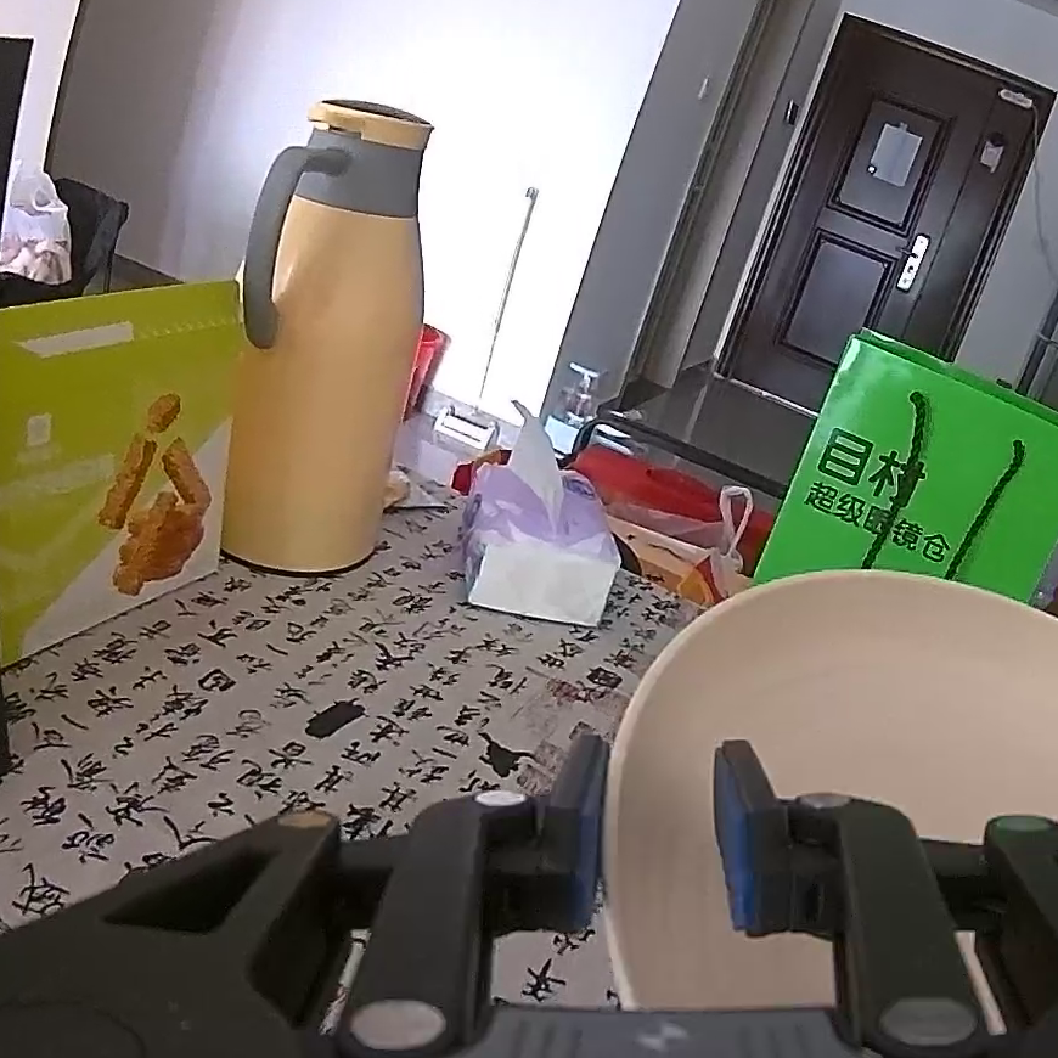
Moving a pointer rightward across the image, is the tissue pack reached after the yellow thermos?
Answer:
Yes.
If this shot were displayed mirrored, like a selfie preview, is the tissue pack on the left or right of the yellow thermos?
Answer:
Left.
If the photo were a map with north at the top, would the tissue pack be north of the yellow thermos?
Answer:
No.
